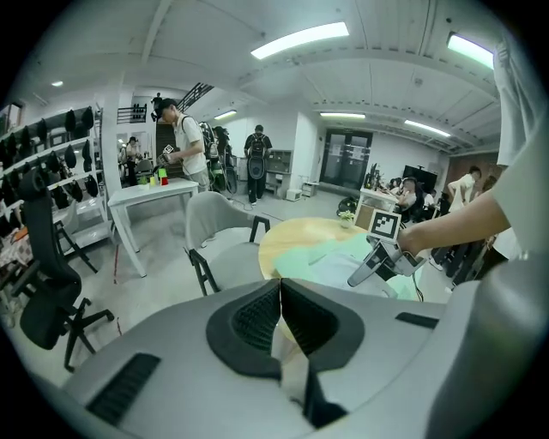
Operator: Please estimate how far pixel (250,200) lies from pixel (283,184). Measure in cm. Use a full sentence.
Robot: The distance separating pixel (250,200) and pixel (283,184) is roughly 99.8 centimeters.
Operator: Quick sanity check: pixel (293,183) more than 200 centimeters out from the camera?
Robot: yes
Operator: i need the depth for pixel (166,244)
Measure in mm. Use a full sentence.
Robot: Pixel (166,244) sits 1348 millimeters from the camera.
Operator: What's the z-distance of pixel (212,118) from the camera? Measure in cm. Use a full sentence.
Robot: Measured from the camera, pixel (212,118) is 423.7 centimeters away.
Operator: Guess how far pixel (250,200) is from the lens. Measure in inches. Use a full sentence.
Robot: The range from the camera to pixel (250,200) is 113.7 inches.
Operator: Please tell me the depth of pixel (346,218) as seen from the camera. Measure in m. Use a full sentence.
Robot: The estimated depth of pixel (346,218) from the camera is 0.603 meters.
